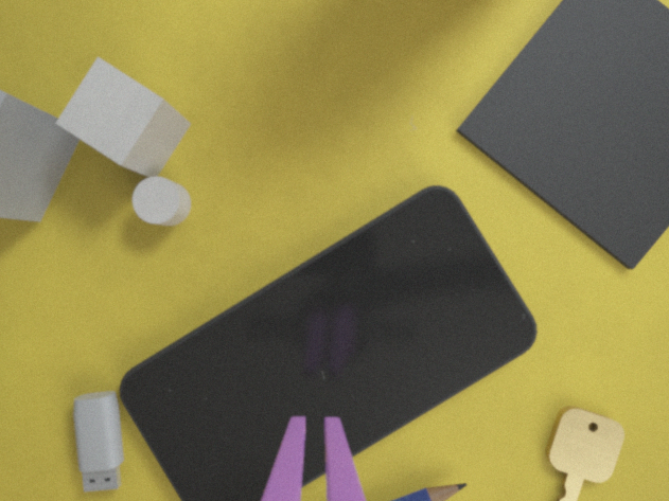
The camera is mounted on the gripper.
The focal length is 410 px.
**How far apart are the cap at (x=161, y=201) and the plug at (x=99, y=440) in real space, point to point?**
9.9 centimetres.

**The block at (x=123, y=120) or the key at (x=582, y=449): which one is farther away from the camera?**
The key.

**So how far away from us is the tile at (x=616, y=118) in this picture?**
16.9 centimetres.

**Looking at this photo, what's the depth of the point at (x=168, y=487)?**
17.1 centimetres.

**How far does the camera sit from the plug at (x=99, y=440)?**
16.1 centimetres.

